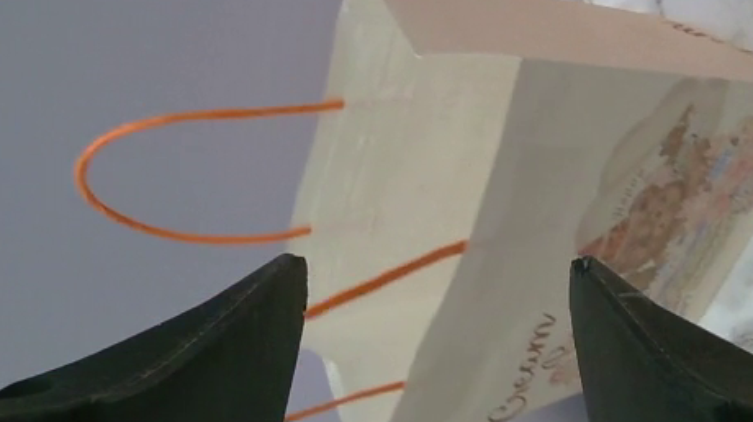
The remaining forward travel before the fingers are even with the bag seen at 505,134 is seven centimetres.
The side offset from the fingertips to the bag seen at 505,134 works out to two centimetres to the right.
